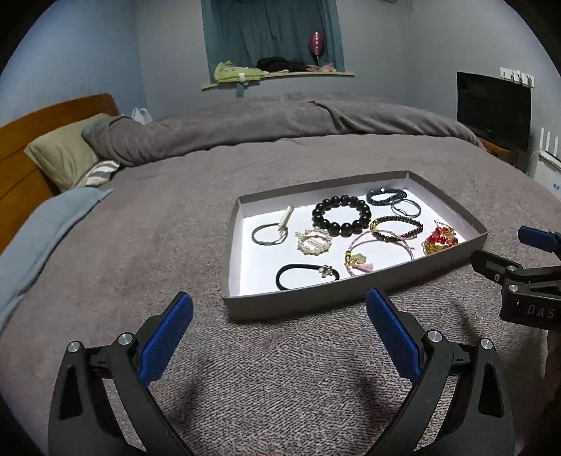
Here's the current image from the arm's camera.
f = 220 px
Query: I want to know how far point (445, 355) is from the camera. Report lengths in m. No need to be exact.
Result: It's about 0.05 meters away.
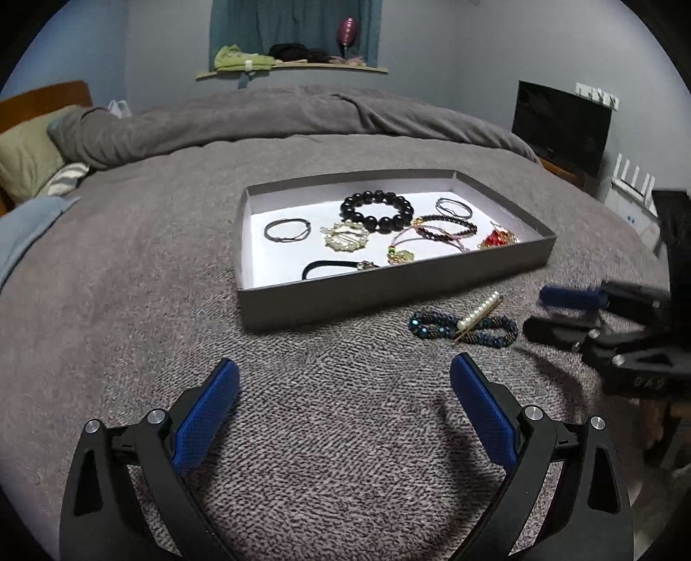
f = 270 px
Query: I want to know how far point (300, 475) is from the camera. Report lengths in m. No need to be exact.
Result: It's about 0.09 meters away.
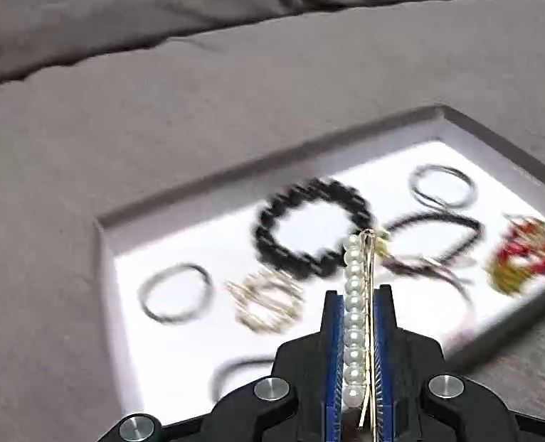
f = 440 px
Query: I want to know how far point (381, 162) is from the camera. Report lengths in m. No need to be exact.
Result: It's about 0.34 meters away.
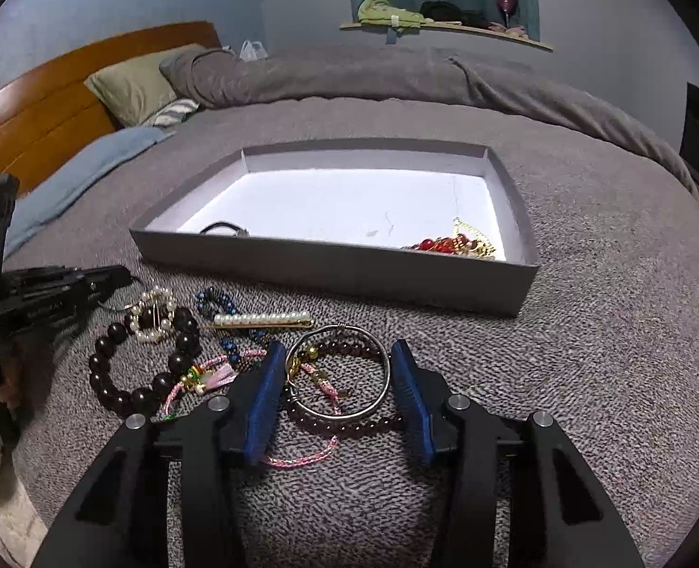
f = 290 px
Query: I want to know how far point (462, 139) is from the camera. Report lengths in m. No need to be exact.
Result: It's about 0.37 meters away.
